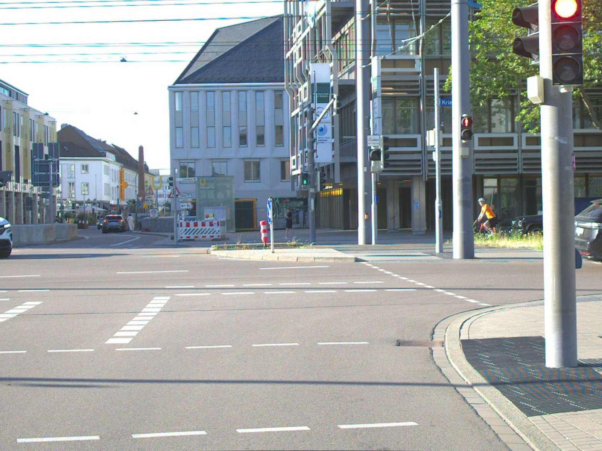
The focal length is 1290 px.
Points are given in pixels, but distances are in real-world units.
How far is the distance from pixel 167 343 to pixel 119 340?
64 cm

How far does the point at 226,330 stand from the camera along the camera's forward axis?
1487cm

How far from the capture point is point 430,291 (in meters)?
21.2

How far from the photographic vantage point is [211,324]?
51.9ft

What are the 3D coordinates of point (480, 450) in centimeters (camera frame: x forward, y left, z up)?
(793, -110, -137)

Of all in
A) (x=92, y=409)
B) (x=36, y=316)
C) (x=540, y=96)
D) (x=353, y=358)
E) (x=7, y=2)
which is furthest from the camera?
(x=540, y=96)

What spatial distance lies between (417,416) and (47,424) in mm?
2599

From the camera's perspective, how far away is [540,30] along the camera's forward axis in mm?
63122

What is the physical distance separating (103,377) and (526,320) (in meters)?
6.62

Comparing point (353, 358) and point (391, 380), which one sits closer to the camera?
point (391, 380)

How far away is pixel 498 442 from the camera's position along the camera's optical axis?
8182 millimetres

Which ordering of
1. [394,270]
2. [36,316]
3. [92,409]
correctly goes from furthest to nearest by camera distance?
[394,270]
[36,316]
[92,409]

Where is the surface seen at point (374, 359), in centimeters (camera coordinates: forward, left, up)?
(1235, -71, -128)

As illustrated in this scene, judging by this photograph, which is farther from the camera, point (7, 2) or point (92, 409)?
point (7, 2)

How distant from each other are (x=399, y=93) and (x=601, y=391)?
5609cm

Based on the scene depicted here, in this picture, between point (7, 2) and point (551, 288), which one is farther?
point (7, 2)

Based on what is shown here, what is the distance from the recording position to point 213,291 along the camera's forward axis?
70.0ft

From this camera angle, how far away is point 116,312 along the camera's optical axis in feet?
58.6

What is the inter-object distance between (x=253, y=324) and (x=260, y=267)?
11.3 metres

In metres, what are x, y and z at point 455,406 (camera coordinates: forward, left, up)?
(9.49, -1.14, -1.33)

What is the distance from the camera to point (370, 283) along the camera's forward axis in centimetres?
2302

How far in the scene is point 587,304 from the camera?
60.3 feet

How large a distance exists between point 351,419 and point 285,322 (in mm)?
6939
